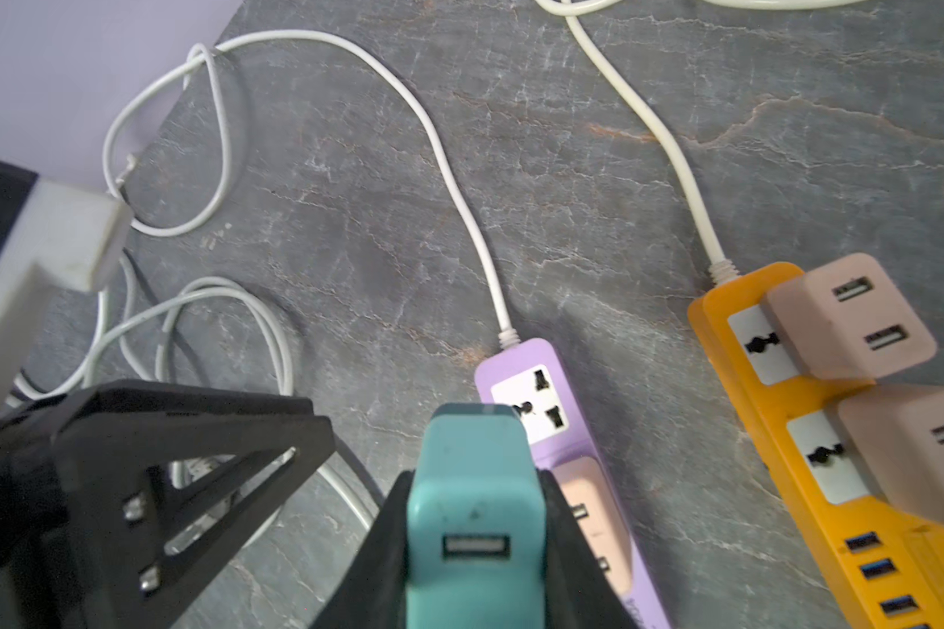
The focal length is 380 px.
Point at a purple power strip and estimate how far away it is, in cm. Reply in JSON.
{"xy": [570, 445], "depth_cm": 20.1}
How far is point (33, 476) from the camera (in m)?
0.11
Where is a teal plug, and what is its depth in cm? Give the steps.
Location: (475, 509)
Edge pixels: (406, 516), (545, 516)
Apparent size = 545 - 406 = 139 px
Physical size ≈ 2.6 cm
Depth = focal length * physical size / apparent size = 380 * 2.6 / 139 = 7.1 cm
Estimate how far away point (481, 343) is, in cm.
25.8
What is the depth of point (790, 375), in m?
0.18
